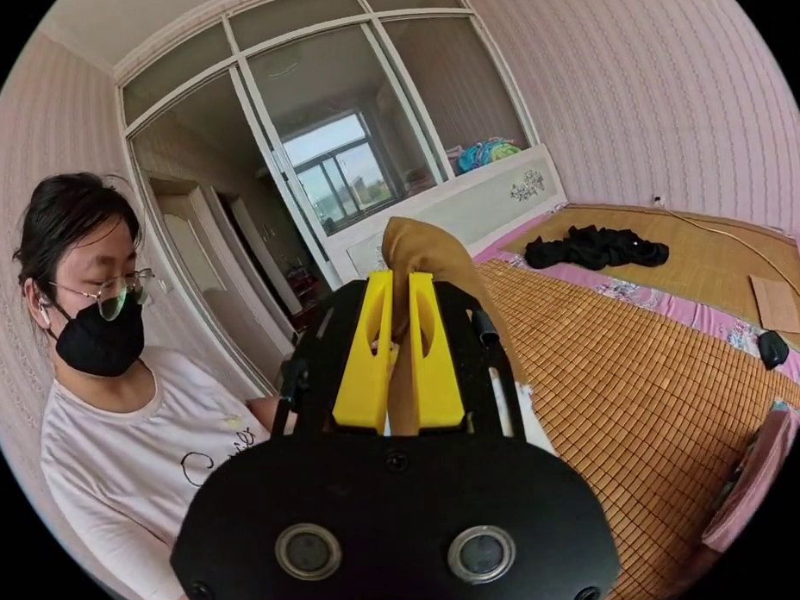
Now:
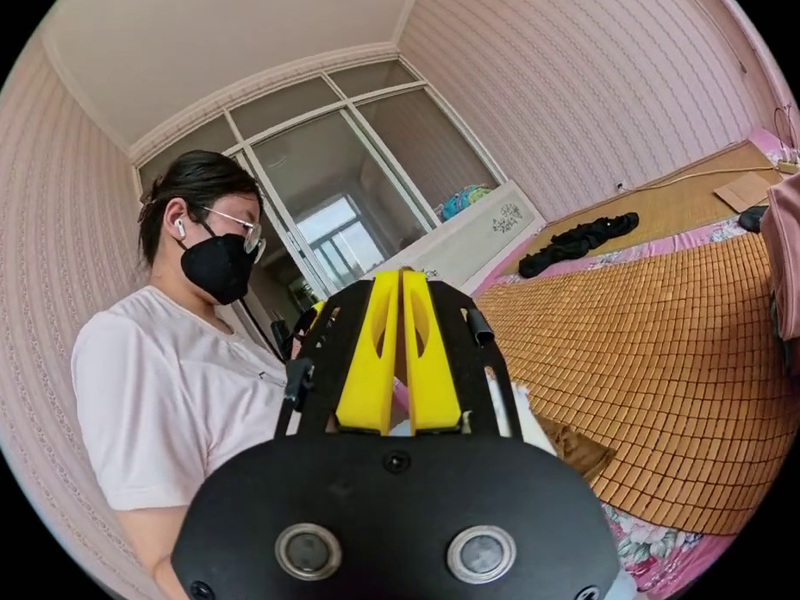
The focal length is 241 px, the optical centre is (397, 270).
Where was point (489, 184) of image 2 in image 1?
[518, 142]
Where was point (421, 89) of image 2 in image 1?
[465, 17]
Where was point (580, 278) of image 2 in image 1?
[587, 299]
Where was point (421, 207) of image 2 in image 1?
[435, 152]
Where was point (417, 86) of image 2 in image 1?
[461, 14]
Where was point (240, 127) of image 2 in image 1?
[238, 36]
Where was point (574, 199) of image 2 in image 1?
[605, 190]
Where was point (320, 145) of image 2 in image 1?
[330, 61]
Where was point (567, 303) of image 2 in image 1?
[564, 327]
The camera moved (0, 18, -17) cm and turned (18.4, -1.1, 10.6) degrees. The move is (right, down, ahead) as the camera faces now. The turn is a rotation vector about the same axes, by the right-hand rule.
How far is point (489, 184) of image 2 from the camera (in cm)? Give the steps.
In image 1: (518, 142)
Lens distortion: too large to triangulate
Estimated depth ≈ 224.2 cm
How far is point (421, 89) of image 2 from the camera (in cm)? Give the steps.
In image 1: (465, 17)
Lens distortion: too large to triangulate
Estimated depth ≈ 216.0 cm
